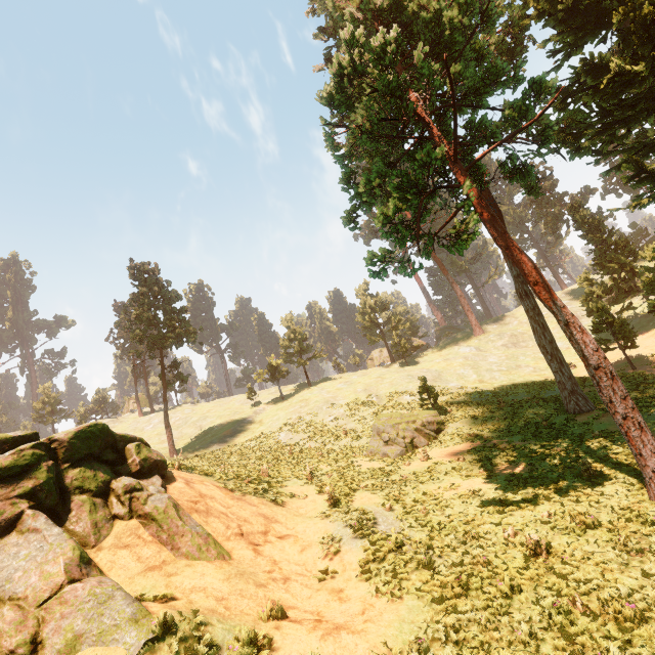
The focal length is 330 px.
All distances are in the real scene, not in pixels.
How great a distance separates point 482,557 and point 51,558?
455 inches

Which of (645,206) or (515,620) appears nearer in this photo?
(515,620)

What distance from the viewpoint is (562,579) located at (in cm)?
839

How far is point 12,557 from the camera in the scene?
26.9 ft

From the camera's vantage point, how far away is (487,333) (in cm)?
5609

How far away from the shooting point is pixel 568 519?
10930 millimetres

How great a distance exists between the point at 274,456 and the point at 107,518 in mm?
19090

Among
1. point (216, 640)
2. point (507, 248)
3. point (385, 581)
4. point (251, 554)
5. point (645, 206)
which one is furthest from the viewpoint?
point (645, 206)

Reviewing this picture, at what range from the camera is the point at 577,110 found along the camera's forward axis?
18906mm

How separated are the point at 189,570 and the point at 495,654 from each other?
7924mm

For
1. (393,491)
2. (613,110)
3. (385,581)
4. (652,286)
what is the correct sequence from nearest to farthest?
(385,581)
(393,491)
(613,110)
(652,286)

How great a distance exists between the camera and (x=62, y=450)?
35.3ft

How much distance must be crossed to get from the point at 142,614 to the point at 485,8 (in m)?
23.0

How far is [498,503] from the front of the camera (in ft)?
42.3

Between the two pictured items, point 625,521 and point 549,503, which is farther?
point 549,503

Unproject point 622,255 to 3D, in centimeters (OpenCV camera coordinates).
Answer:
(3296, -806, 3656)

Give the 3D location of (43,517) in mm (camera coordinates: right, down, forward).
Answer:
(-7859, 5253, 9062)

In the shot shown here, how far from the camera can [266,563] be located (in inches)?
422

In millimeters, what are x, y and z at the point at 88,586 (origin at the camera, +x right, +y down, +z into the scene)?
(-5401, 5864, 7402)

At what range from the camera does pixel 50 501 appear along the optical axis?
9.71 meters

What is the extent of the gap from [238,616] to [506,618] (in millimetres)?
6255

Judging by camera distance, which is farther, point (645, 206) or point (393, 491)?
point (645, 206)

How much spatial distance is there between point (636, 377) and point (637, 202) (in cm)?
1481
